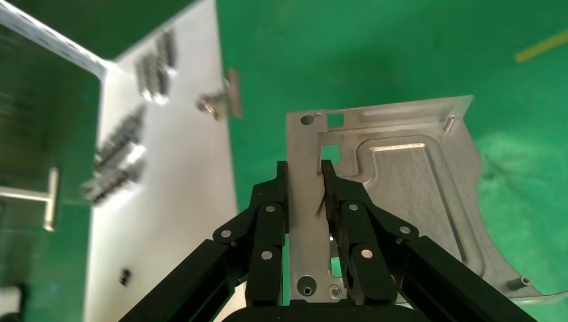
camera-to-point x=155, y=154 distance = 55.2 centimetres
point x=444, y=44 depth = 27.5 centimetres
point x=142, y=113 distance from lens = 60.9 centimetres
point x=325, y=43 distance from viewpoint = 33.9 centimetres
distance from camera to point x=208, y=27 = 59.7 centimetres
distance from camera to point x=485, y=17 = 26.5 centimetres
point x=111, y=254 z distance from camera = 50.7 centimetres
